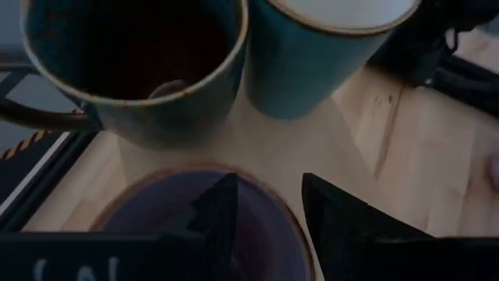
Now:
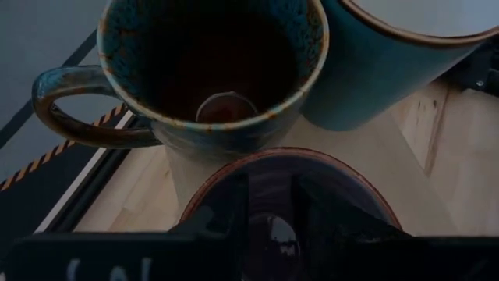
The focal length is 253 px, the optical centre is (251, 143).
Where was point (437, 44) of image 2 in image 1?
[345, 34]
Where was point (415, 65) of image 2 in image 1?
[333, 54]
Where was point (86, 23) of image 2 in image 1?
hidden
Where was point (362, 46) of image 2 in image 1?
[285, 35]
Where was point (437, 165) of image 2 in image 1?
[390, 156]
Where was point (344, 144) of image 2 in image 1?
[291, 133]
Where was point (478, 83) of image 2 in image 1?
[427, 80]
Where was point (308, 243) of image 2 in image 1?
on the gripper
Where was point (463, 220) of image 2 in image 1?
[411, 206]
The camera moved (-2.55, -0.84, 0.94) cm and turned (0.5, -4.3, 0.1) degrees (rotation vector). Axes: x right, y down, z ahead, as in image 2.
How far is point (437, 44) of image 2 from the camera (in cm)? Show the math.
In image 1: (345, 34)
Lens distortion: small
Without the rotation = (345, 34) rotated by (-0.5, 4.3, -0.1) degrees = (367, 33)
Shift in x = 367 - 437 = -70 px
Pixels from centre = 367 - 251 = 116 px
Depth = (focal length * move right - pixels from centre * move ahead) / shift = (253 * (-2.55) - 116 * 0.94) / (-70) = (-645.15 - 109.04) / (-70) = -754.19 / (-70) = 10.8 cm
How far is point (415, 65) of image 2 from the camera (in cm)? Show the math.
In image 1: (333, 54)
Lens distortion: small
Without the rotation = (333, 54) rotated by (-0.5, 4.3, -0.1) degrees = (354, 54)
Shift in x = 354 - 415 = -61 px
Pixels from centre = 354 - 251 = 103 px
Depth = (focal length * move right - pixels from centre * move ahead) / shift = (253 * (-2.55) - 103 * 0.94) / (-61) = (-645.15 - 96.82) / (-61) = -741.97 / (-61) = 12.2 cm
